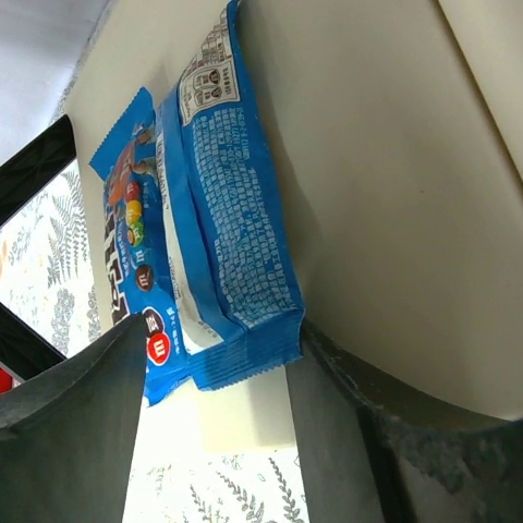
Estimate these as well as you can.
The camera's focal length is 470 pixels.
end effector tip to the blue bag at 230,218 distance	0.03 meters.
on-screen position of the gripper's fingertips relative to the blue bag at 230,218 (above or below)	Below.
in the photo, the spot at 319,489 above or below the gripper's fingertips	Below.
